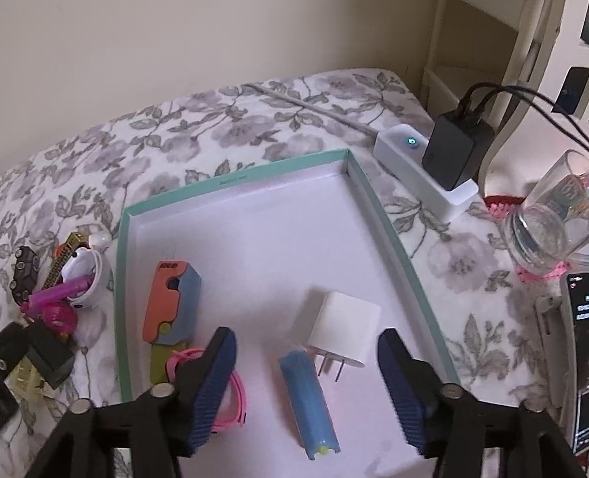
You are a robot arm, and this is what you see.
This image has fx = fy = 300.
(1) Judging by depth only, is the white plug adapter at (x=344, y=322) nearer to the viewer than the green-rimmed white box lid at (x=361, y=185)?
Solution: yes
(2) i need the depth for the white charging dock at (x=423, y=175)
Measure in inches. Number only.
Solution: 10.0
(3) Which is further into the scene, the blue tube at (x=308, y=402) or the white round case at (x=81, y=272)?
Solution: white round case
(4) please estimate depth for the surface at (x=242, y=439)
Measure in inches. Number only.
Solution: 6.7
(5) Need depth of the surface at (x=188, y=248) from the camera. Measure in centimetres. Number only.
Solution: 25.6
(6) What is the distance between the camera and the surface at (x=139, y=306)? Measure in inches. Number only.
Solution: 9.0
